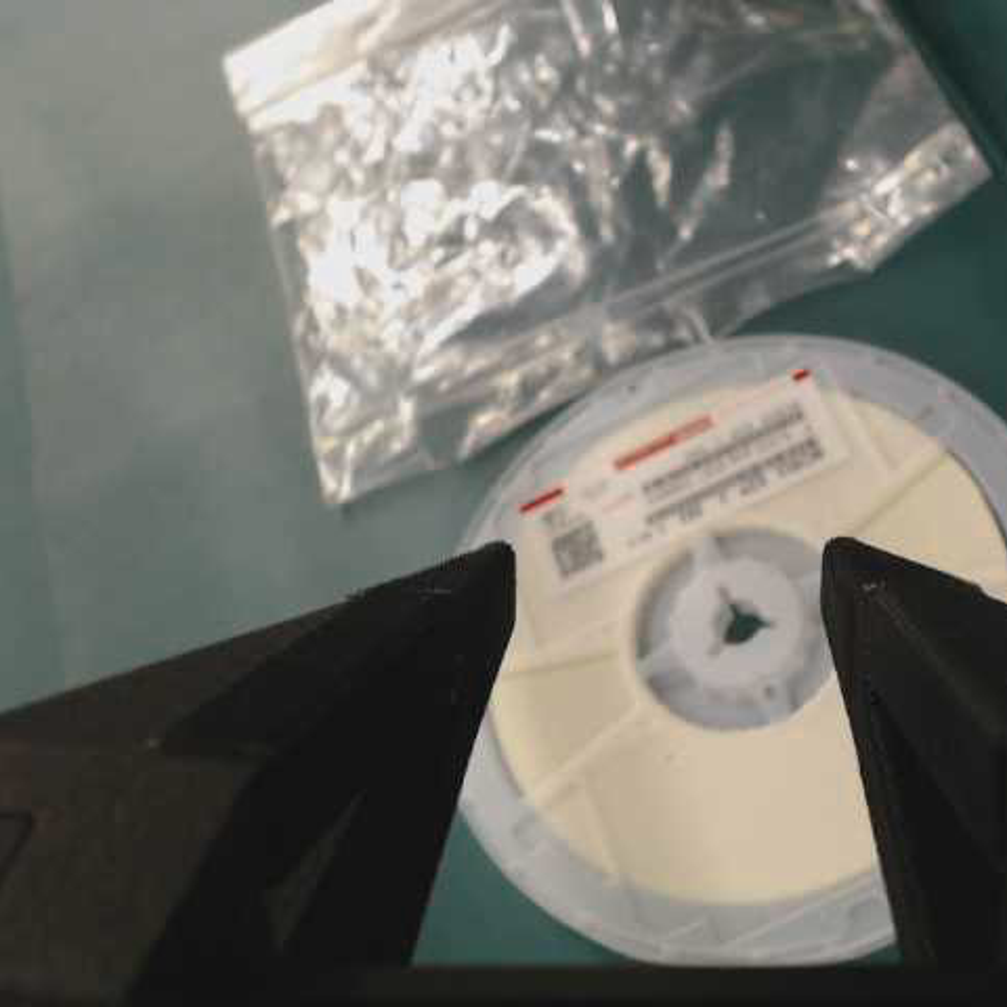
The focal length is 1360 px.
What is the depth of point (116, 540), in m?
0.442
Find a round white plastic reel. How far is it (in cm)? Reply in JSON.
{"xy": [661, 785], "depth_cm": 34.8}
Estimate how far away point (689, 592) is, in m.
0.368
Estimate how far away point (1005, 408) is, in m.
0.367
